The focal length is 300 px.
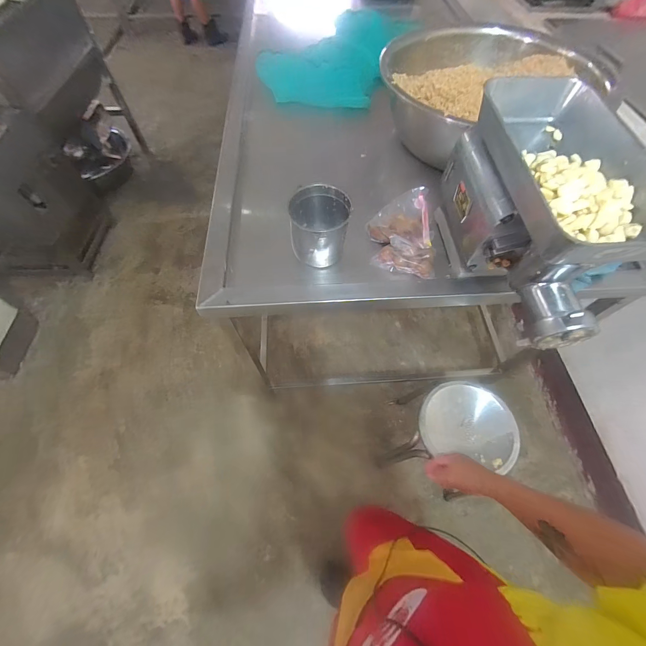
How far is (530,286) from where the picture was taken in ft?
1.749

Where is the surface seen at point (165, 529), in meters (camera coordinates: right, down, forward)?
(-0.595, 0.783, 1.132)

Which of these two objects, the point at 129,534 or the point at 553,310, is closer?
the point at 553,310

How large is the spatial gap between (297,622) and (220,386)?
897mm

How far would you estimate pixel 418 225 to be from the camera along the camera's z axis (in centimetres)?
69.2

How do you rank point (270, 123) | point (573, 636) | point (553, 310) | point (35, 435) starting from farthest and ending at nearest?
point (35, 435), point (270, 123), point (553, 310), point (573, 636)

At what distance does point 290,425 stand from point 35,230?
1.501 metres

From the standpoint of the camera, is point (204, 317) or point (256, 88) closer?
point (256, 88)

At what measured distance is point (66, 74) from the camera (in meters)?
1.574

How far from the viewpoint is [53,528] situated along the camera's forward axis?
1109mm

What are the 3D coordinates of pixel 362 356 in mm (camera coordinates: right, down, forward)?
(191, 160, 1435)

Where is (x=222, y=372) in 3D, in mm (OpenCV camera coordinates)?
(-476, 235, 1420)

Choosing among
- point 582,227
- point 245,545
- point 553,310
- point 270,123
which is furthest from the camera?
point 245,545

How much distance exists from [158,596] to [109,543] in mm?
265

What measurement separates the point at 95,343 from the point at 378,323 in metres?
1.373

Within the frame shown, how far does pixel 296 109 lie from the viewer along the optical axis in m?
1.025

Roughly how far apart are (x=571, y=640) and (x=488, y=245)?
551mm

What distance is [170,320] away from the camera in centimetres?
150.7

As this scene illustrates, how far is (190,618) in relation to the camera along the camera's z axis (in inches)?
39.56

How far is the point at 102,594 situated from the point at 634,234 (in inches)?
67.60

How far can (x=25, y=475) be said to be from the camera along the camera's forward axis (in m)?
1.170

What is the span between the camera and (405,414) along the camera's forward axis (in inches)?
52.04

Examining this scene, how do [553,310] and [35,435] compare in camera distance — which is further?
[35,435]
